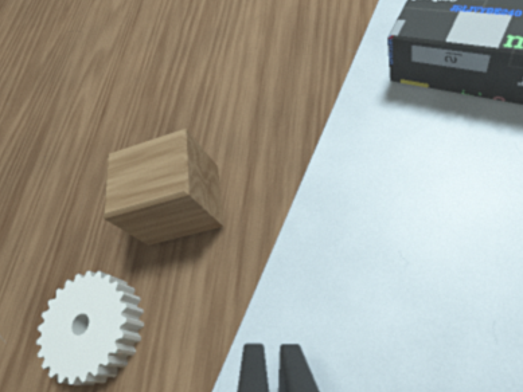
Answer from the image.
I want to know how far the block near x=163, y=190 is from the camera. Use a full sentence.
The image puts the block near x=163, y=190 at a depth of 12.9 cm.
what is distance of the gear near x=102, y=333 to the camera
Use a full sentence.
The camera sees the gear near x=102, y=333 at a depth of 13.6 cm.
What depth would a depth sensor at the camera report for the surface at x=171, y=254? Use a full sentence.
The camera sees the surface at x=171, y=254 at a depth of 15.4 cm.
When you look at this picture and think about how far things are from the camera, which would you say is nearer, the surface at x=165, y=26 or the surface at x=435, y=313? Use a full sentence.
Of the surface at x=165, y=26 and the surface at x=435, y=313, the shallower in depth is the surface at x=435, y=313.
